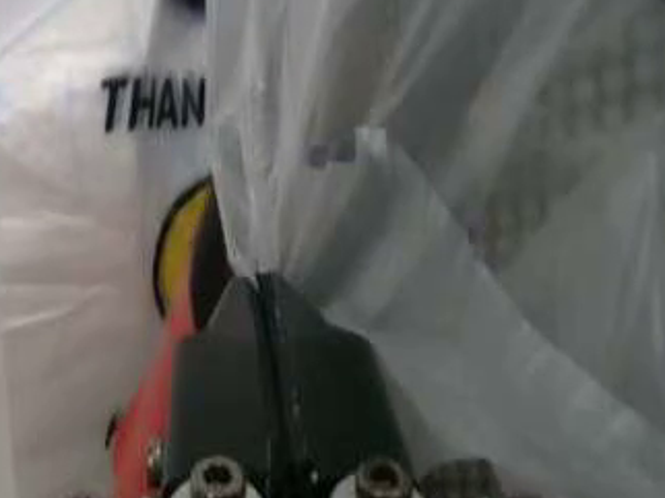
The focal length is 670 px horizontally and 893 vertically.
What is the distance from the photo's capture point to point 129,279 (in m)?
0.392

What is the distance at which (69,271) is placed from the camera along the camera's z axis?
371 mm

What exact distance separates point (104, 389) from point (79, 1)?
174 millimetres

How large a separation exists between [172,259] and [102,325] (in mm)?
53

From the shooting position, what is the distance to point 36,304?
36.2 cm

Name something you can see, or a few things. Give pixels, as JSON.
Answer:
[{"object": "trash bin", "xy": [535, 249]}]

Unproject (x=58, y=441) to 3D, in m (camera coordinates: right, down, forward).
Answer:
(-0.162, 0.086, 0.376)

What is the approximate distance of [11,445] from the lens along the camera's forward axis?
36.3 cm

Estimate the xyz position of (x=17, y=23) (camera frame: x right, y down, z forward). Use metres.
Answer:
(-0.181, -0.099, 0.371)

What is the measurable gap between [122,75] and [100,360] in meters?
0.128

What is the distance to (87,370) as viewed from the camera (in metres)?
0.381

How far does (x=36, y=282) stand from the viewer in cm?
36.2

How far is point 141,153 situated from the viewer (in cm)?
39.1

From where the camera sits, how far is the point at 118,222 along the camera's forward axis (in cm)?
38.5

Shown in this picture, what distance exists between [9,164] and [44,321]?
7.0cm
